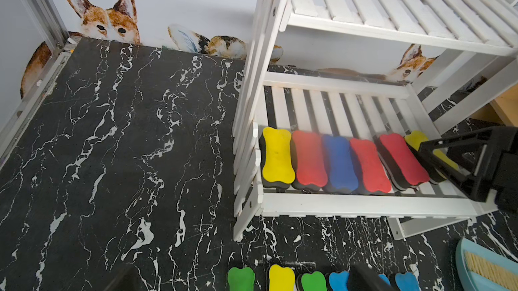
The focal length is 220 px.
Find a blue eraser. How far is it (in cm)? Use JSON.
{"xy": [343, 183], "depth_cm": 25.3}
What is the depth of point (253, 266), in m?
0.337
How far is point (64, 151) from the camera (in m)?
0.383
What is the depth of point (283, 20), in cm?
18.2
